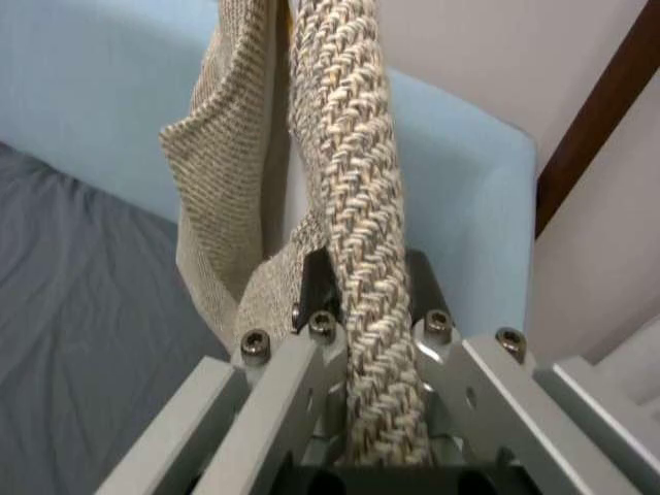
Prompt: Compare the depth of the spot at pixel (632, 67) and the spot at pixel (95, 403). Which is farther?
Response: the spot at pixel (95, 403)

Prompt: What is the direct line distance between the spot at pixel (421, 52) and the spot at pixel (537, 200)? No need to be exact.
Response: 290 mm

Prompt: Between the spot at pixel (519, 186) and the spot at pixel (421, 52), what's closest to the camera?
Response: the spot at pixel (519, 186)

Prompt: How much distance lies between the spot at pixel (513, 126) and the spot at pixel (632, 67), point to point? No need to be exact.
Response: 219 mm

